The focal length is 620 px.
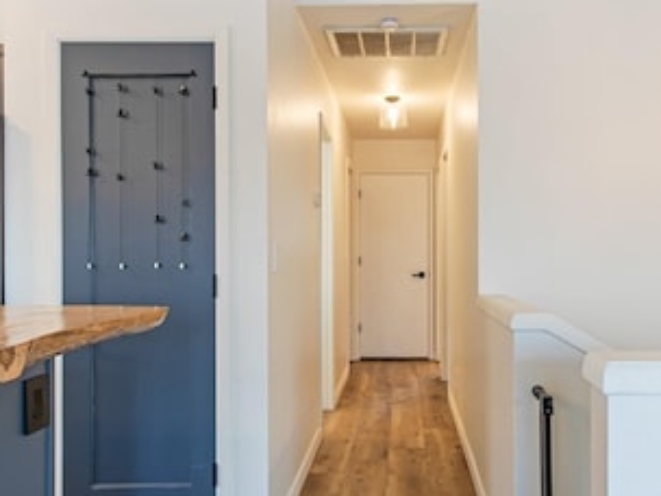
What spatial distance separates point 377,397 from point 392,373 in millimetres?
964

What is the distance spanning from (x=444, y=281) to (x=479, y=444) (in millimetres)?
2553

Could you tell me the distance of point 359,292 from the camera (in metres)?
6.59

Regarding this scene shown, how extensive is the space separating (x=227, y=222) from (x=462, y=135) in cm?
179

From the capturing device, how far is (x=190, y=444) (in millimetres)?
2478

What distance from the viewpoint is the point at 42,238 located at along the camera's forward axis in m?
2.53

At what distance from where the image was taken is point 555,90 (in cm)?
284

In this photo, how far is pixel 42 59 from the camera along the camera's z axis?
100 inches

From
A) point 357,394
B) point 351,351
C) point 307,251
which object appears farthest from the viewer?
point 351,351

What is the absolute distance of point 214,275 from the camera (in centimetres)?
248

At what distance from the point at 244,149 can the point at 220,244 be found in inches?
15.1

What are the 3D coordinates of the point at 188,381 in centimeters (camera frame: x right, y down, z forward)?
(-54, 53, 248)

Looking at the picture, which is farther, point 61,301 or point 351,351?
point 351,351

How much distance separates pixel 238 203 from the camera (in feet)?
8.10

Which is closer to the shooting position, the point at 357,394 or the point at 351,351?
the point at 357,394

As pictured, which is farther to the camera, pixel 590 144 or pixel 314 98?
pixel 314 98

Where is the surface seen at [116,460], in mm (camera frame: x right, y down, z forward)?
(-824, 836, 2502)

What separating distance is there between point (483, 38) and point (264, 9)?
1063mm

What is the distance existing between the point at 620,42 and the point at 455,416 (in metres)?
2.54

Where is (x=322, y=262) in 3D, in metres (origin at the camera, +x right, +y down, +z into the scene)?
(-0.03, 0.11, 4.44)

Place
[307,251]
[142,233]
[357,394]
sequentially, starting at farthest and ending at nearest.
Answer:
[357,394]
[307,251]
[142,233]

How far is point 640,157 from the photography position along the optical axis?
110 inches

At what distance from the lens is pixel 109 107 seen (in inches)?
99.8
